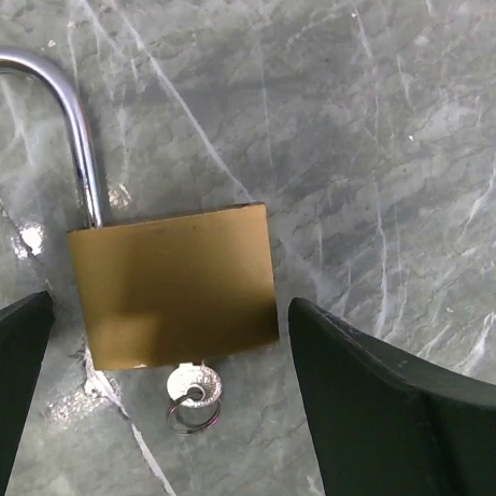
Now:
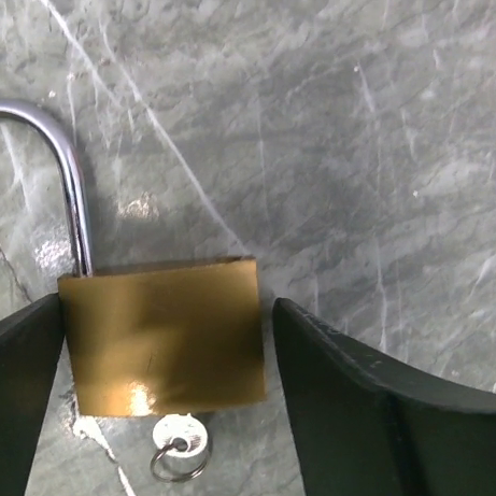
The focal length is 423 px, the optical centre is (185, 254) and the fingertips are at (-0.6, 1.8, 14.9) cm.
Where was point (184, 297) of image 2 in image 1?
[197, 242]
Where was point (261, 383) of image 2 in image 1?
[272, 328]
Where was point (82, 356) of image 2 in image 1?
[94, 310]
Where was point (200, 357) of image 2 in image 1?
[215, 302]
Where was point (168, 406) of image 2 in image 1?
[181, 356]
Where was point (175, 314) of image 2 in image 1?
[187, 262]
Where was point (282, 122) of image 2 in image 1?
[284, 69]
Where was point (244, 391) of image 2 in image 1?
[255, 337]
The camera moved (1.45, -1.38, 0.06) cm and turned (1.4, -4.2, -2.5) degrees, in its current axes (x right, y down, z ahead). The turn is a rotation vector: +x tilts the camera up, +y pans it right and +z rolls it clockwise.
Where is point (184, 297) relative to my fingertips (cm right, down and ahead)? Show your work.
Same point in image 1: (197, 242)
Lens distortion: small
Corrected for the turn = (197, 242) rotated by (-1.4, 4.2, 2.5) degrees = (228, 254)
Parallax in x = 228 − 184 = 44 px
Pixels from centre = 228 − 185 = 43 px
Depth = (focal length × move right − pixels from centre × move ahead) / parallax = (423 × 1.45 − 43 × 0.06) / 44 = (613.35 − 2.58) / 44 = 610.77 / 44 = 13.9 cm
Right of the camera = (x − centre x) × depth / focal length = (184 − 185) × 13.9 / 423 = 0.0 cm
Down from the camera = (y − centre y) × depth / focal length = (297 − 254) × 13.9 / 423 = 1.4 cm
Offset = (right, down, depth) − fingertips = (0.0, 1.4, 13.9) − (-0.6, 1.8, 14.9) = (0.6, -0.4, -1.0) cm
Between the fingers? maybe
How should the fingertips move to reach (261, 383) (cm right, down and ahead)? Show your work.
Same point in image 1: (272, 328)
Lens distortion: small
Corrected for the turn = (272, 328) rotated by (-1.4, 4.2, 2.5) degrees = (302, 345)
Parallax in x = 302 − 261 = 41 px
Pixels from centre = 302 − 185 = 117 px
Depth = (focal length × move right − pixels from centre × move ahead) / parallax = (423 × 1.45 − 117 × 0.06) / 41 = (613.35 − 7.02) / 41 = 606.33 / 41 = 14.8 cm
Right of the camera = (x − centre x) × depth / focal length = (261 − 185) × 14.8 / 423 = 2.7 cm
Down from the camera = (y − centre y) × depth / focal length = (383 − 254) × 14.8 / 423 = 4.5 cm
Offset = (right, down, depth) − fingertips = (2.7, 4.5, 14.8) − (-0.6, 1.8, 14.9) = (3.3, 2.7, -0.1) cm
Between the fingers? maybe
